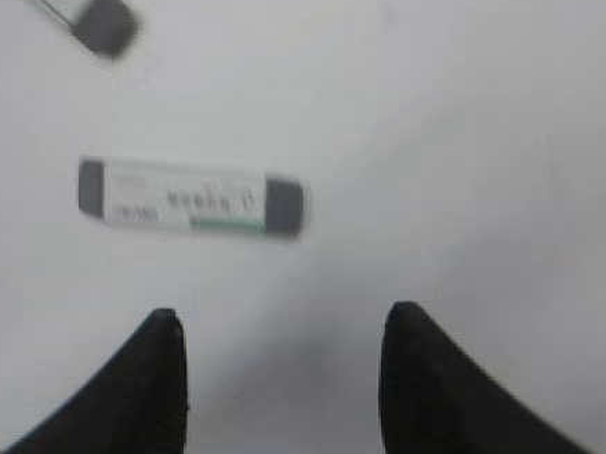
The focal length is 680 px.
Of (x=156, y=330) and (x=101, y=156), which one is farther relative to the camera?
(x=101, y=156)

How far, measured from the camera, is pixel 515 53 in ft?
0.598

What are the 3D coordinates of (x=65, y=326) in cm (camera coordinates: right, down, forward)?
(-6.8, 2.9, 19.5)

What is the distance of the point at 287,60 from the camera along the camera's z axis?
0.183 m

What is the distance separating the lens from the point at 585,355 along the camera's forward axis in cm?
19.6

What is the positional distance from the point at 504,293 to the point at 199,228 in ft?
0.287

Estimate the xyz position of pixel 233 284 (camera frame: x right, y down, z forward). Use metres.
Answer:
(-0.020, 0.017, 0.193)

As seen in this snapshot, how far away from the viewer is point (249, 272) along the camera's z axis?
7.57 inches

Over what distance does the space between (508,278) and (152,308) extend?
0.333 ft

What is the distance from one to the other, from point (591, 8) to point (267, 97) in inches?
3.49

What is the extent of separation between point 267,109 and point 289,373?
7.6cm

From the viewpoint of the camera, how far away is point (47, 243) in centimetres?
19.1

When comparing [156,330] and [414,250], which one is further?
[414,250]

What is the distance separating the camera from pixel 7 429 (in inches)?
7.85

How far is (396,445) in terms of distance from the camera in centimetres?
11.0

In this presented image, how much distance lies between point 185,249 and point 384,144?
6.3 cm

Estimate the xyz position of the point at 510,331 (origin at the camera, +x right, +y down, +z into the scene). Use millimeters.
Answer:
(59, 30, 195)

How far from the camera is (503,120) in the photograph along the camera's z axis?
185 mm

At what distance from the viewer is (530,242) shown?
7.52 inches

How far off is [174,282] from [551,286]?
0.350 feet
